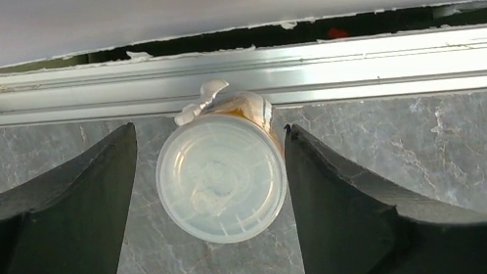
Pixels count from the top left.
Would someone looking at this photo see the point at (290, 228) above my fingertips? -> No.
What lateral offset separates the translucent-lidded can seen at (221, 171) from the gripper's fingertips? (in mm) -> Right 6 mm.
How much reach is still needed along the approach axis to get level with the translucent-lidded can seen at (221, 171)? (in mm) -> ~8 mm.
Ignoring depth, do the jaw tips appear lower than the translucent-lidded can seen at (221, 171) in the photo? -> No.
